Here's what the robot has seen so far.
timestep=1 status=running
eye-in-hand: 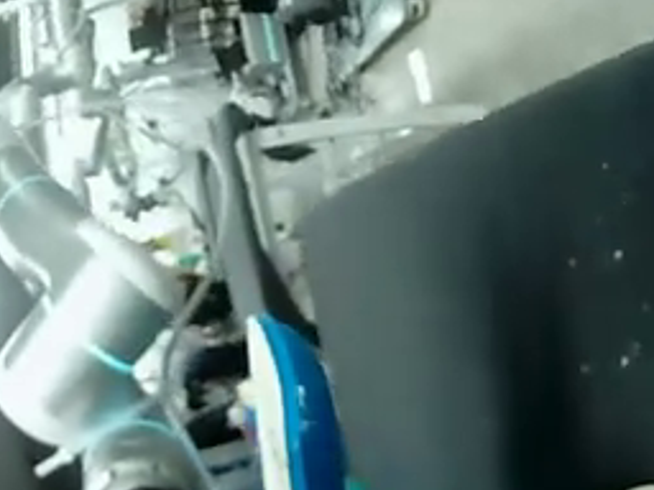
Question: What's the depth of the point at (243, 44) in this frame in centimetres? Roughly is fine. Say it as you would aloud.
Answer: three hundred thirteen centimetres

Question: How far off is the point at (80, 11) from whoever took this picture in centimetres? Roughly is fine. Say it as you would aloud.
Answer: one hundred fifty-two centimetres

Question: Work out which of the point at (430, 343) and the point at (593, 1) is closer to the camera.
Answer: the point at (430, 343)

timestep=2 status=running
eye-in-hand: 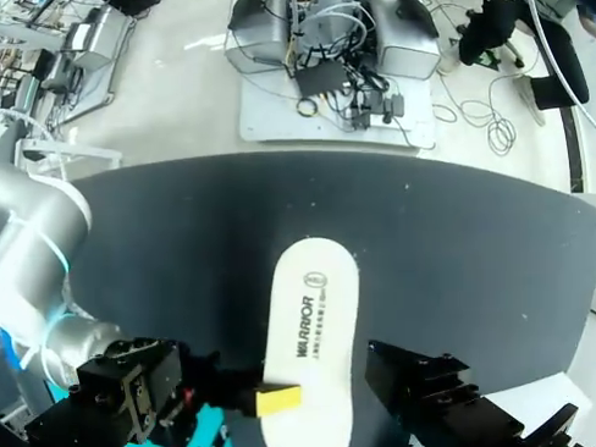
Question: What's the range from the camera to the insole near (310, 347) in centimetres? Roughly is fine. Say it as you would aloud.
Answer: nineteen centimetres

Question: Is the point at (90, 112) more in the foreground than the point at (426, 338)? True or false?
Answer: false

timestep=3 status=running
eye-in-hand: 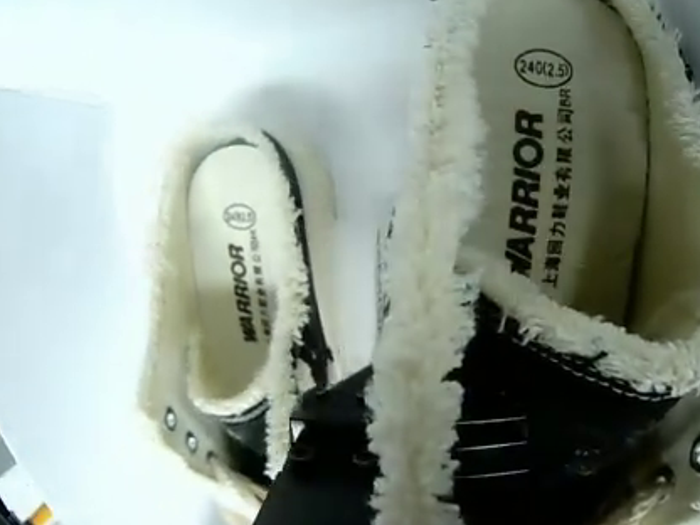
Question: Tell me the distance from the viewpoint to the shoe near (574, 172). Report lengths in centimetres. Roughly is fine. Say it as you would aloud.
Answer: ten centimetres

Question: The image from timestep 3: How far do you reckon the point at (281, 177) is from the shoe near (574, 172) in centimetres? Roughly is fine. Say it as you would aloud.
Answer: eleven centimetres

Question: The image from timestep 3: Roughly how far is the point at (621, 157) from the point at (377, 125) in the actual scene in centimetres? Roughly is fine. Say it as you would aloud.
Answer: eleven centimetres

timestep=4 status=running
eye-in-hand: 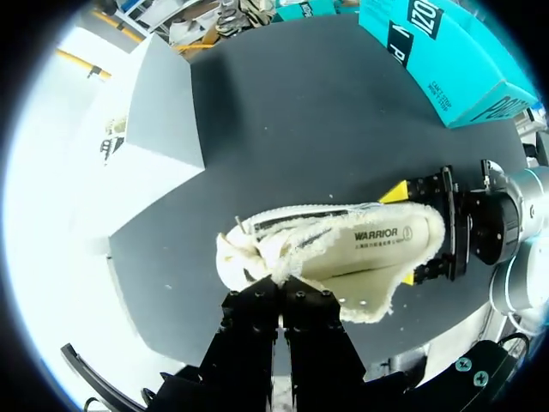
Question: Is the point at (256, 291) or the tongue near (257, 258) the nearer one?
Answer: the point at (256, 291)

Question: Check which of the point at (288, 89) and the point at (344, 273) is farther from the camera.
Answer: the point at (288, 89)

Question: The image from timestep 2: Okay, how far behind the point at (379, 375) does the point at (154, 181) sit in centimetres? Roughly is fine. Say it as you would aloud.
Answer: twenty-eight centimetres

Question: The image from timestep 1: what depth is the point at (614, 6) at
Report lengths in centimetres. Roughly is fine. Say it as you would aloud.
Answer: ninety-two centimetres

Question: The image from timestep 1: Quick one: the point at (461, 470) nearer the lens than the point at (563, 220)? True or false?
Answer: false

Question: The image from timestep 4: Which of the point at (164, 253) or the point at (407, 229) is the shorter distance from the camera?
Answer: the point at (407, 229)

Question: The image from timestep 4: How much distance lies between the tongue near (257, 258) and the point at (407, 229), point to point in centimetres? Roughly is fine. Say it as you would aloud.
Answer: seventeen centimetres

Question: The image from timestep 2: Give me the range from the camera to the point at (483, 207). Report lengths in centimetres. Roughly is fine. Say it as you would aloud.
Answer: twenty-nine centimetres

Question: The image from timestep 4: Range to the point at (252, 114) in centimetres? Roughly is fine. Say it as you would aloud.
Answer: twenty-four centimetres

